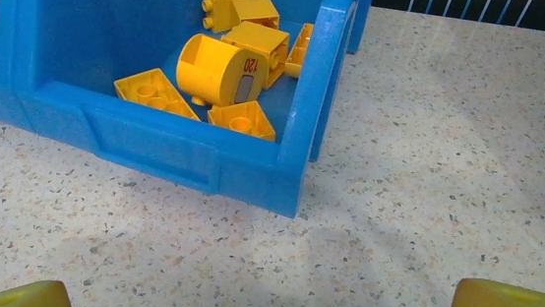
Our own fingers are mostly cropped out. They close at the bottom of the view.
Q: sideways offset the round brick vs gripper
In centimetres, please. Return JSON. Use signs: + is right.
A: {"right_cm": -2.5}
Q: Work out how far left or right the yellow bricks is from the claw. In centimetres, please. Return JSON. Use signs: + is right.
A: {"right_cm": -0.3}
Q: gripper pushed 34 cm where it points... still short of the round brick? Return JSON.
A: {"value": false}
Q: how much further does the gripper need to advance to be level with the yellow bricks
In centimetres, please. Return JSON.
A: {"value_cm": 21.5}
